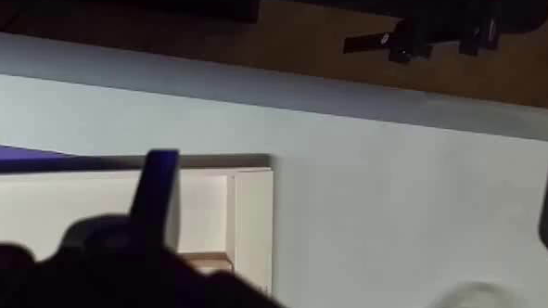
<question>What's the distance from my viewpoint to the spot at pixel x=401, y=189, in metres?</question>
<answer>0.692 metres.</answer>
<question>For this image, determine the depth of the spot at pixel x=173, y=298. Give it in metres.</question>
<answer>0.094 metres.</answer>
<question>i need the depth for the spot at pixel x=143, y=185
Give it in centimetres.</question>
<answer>13.7 centimetres.</answer>
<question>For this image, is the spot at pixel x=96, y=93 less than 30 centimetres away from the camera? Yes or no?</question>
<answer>No.</answer>
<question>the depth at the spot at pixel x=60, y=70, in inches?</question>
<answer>22.3 inches.</answer>
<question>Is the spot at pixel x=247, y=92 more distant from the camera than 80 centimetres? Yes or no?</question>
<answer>No.</answer>
